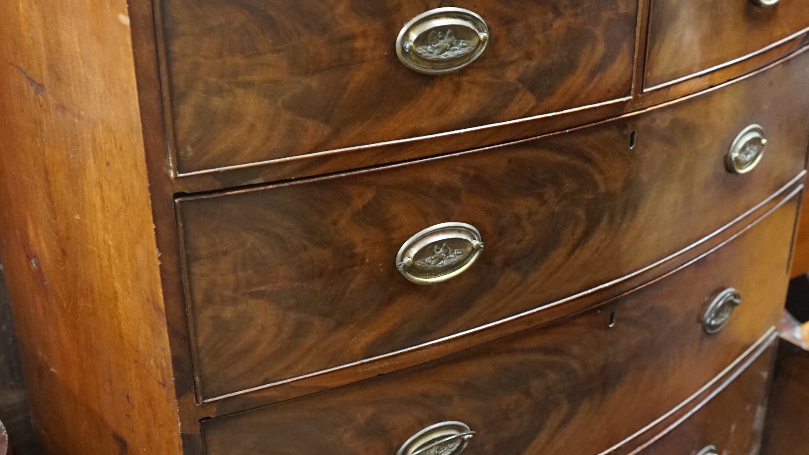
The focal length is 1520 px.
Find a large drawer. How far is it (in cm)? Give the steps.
Pixel: (509, 196)
Endpoints: (194, 318), (807, 130)
Apparent size = sqrt((807 - 194)**2 + (318 - 130)**2) = 641 px
Physical size ~ 80.7 cm
Depth = focal length * physical size / apparent size = 1520 * 80.7 / 641 = 191.4 cm
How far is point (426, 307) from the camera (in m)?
1.911
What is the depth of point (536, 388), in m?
2.076
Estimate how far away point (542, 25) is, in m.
1.847
